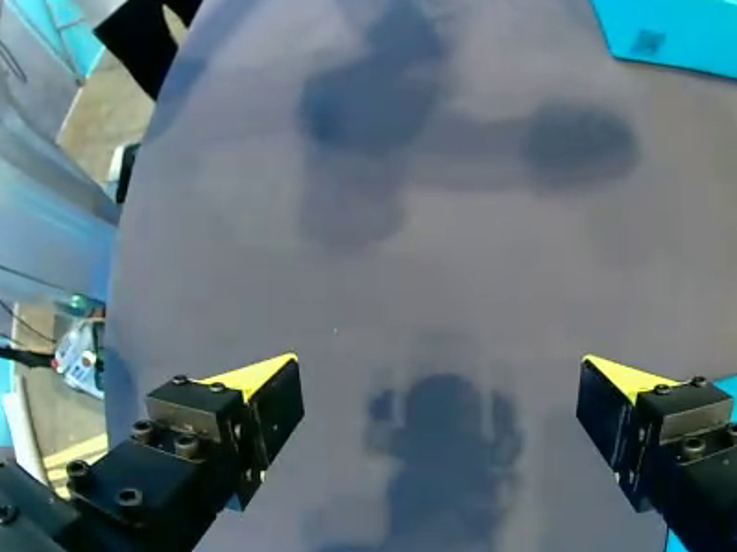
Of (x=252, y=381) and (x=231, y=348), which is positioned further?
(x=231, y=348)

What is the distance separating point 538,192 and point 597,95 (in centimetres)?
15.8

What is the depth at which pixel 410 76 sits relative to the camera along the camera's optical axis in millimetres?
405

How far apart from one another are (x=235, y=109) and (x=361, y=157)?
0.626 ft

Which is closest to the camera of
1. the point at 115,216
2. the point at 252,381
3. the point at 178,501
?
the point at 178,501

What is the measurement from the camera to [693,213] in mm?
309

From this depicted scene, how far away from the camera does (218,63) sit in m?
0.470

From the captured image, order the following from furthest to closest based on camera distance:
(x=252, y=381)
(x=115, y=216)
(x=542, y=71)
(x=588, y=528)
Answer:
(x=115, y=216)
(x=542, y=71)
(x=588, y=528)
(x=252, y=381)

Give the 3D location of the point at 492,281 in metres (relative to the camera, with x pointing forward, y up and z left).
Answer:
(0.343, -0.006, -0.112)

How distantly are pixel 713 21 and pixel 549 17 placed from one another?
0.228m

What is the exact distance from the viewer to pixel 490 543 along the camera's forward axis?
0.964 feet

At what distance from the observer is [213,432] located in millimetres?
78

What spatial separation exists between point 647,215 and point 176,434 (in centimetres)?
42.0

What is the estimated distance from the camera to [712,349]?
0.280m

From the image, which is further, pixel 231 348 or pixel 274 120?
pixel 274 120

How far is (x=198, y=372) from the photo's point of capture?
1.247 ft

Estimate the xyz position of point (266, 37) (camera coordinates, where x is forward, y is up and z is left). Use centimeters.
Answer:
(46.4, 32.5, 15.9)

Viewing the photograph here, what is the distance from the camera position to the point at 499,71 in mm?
385

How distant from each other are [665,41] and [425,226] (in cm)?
38.4

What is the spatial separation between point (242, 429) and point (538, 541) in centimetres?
34.6

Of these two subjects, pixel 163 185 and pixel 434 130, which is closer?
pixel 434 130

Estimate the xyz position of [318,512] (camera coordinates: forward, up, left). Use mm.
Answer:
(330, -232, 59)

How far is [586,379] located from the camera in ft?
0.340
